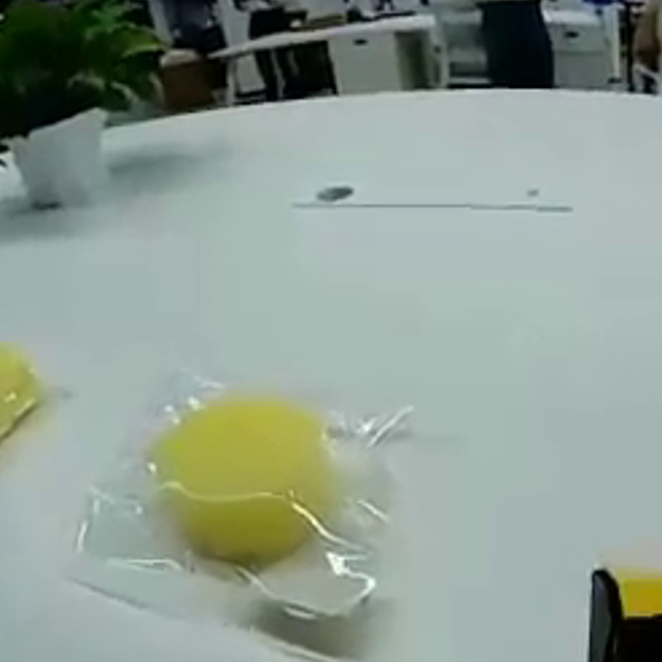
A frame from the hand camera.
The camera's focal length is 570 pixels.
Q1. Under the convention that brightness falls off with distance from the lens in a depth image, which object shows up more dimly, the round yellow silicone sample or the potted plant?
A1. The potted plant

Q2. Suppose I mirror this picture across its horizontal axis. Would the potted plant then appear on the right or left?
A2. Left

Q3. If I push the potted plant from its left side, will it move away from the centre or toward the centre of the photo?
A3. Toward the centre

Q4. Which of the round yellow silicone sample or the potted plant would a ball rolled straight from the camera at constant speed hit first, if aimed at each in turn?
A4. The round yellow silicone sample

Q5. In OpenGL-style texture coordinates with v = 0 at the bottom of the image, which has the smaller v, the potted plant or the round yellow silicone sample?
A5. The round yellow silicone sample

